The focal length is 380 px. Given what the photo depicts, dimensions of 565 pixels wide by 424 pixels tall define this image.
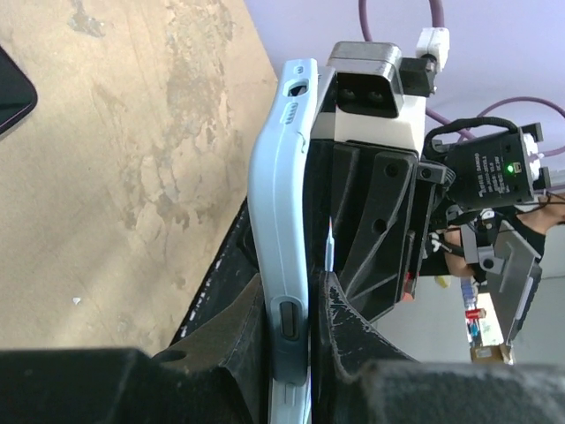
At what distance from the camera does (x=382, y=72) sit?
7.34 inches

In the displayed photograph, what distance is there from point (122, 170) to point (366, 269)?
0.774 ft

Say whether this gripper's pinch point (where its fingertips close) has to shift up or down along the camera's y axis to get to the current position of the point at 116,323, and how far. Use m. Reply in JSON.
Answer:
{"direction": "down", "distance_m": 0.061}

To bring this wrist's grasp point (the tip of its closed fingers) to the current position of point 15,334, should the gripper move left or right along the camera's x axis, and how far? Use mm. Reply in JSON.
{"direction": "left", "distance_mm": 168}

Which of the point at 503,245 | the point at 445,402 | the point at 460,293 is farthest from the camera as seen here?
the point at 460,293

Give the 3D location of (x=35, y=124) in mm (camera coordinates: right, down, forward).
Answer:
(-172, -61, 280)

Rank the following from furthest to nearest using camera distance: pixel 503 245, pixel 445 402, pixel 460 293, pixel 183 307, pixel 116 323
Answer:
pixel 460 293 > pixel 503 245 > pixel 183 307 > pixel 116 323 > pixel 445 402

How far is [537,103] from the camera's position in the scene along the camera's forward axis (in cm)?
63.3

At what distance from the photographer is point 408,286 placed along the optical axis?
0.242 metres

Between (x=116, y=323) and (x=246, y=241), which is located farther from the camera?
(x=246, y=241)

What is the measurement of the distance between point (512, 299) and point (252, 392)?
30.71 inches

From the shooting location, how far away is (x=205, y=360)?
70 mm

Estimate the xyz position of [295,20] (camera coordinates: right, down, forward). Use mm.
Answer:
(23, -328, 654)

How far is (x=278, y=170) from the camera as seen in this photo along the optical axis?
0.269ft

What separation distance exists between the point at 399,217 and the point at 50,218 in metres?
0.236

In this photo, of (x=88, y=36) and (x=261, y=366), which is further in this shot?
(x=88, y=36)

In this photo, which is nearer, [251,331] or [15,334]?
[251,331]

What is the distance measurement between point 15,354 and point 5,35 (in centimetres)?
31.6

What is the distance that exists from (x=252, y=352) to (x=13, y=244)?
24.0 cm

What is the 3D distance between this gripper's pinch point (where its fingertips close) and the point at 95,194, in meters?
0.228

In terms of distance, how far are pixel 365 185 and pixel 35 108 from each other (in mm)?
237

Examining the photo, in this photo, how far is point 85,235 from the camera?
298 millimetres

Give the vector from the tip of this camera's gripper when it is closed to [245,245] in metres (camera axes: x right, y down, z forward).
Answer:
(-0.050, 0.015, 0.327)

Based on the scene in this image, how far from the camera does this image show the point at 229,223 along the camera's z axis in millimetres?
474

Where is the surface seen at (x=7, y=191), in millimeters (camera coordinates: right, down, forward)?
(-174, -13, 255)

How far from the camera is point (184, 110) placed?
0.434m

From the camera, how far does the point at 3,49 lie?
260mm
